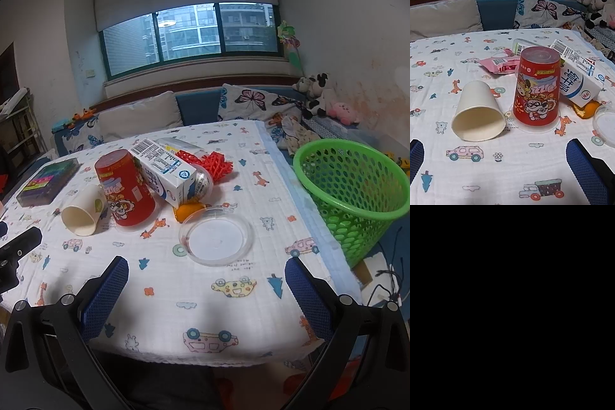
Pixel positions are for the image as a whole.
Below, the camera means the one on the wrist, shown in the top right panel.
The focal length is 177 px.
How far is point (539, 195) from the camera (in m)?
0.185
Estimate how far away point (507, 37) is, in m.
0.606
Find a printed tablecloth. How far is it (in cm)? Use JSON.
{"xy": [483, 186], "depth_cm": 20.1}
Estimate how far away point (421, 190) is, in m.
0.192
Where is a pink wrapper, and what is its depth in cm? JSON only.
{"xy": [498, 65], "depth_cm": 38.9}
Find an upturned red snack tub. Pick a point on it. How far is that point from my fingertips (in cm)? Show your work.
Where the fingertips would meet: at (493, 137), depth ~ 13.1 cm
Upturned red snack tub: at (537, 87), depth ~ 23.0 cm
Ahead = object depth - fingertip depth = 23.0 - 13.1 = 9.9 cm
Right of the fingertips ~ 5.9 cm
Down from the fingertips ~ -4.0 cm
Total distance = sqrt(ahead**2 + right**2 + down**2) = sqrt(9.9**2 + 5.9**2 + (-4.0)**2) = 12.2 cm
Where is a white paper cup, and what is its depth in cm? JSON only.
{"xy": [478, 112], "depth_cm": 25.6}
